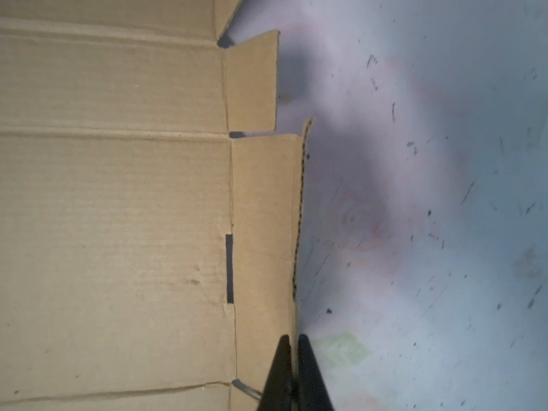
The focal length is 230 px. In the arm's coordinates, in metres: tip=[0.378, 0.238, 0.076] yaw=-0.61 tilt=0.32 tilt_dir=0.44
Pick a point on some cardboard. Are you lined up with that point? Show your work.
Cardboard: pixel (108, 183)
Where the gripper would land: (273, 277)
Gap right in the picture ≈ -0.085 m
Gap up in the picture ≈ 0.060 m
Picture right, in the arm's axes = (cos(yaw), sin(yaw)) = (cos(-0.61), sin(-0.61)) = (0.820, -0.573)
Picture up, in the arm's axes = (-sin(yaw), cos(yaw)) = (0.573, 0.820)
Move = gap right × picture right + gap up × picture up = -0.085 × (0.820, -0.573) + 0.060 × (0.573, 0.820) = (-0.035, 0.098) m
Goal = tip + move = (0.378, 0.238) + (-0.035, 0.098) = (0.343, 0.336) m
Distance to move = √((-0.035)² + 0.098²) = 0.104 m
Lined up (within 0.02 m)? 0.104 ≥ 0.02, so no
